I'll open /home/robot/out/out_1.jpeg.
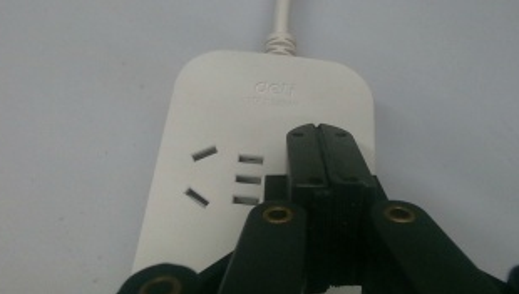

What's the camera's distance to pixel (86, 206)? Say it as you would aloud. Fourteen centimetres.
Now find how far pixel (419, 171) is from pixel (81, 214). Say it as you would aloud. Thirteen centimetres.
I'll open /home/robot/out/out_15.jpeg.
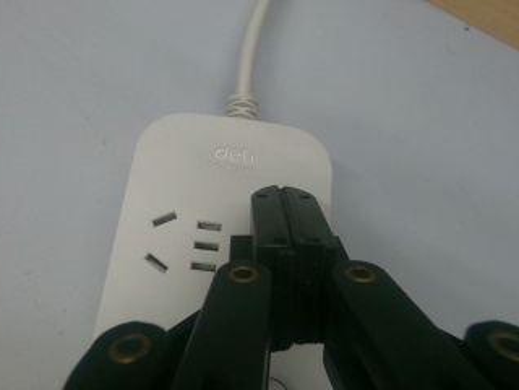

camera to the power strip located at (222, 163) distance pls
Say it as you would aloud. Twelve centimetres.
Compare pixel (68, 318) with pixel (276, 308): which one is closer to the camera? Pixel (276, 308).
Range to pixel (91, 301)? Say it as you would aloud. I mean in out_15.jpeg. Thirteen centimetres.
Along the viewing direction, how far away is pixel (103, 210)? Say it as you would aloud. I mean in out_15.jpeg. Fourteen centimetres.
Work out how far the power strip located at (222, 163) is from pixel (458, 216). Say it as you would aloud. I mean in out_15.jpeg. Eleven centimetres.
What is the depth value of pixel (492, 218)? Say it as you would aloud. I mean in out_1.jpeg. Fourteen centimetres.
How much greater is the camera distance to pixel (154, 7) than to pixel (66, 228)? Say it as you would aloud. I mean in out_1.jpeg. Four centimetres.
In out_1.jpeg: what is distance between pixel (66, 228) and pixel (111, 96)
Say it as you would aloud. Five centimetres.
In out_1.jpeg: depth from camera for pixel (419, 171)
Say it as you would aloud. Fifteen centimetres.
